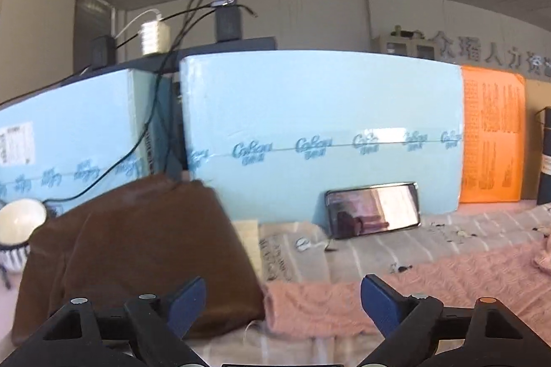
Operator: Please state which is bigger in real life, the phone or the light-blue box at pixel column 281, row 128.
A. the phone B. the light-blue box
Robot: B
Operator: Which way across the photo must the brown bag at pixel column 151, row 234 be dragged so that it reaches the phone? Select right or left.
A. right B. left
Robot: A
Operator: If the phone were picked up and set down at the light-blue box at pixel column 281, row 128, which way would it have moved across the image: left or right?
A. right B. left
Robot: B
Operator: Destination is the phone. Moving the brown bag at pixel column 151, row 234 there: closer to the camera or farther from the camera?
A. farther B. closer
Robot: A
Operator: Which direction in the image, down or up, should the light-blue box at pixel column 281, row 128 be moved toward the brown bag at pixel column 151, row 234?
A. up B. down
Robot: B
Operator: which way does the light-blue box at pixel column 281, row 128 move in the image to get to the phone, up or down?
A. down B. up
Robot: A
